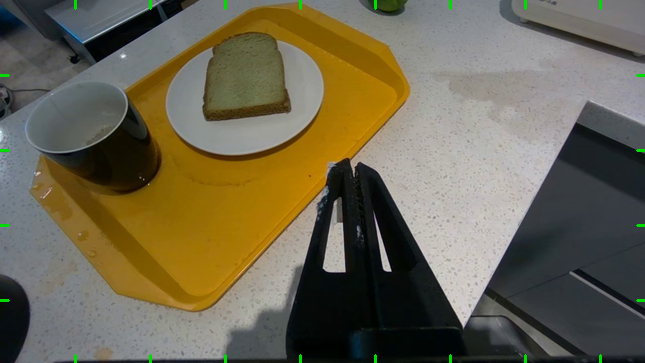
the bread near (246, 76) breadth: 10.3 centimeters.
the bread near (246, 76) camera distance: 42.6 centimeters.
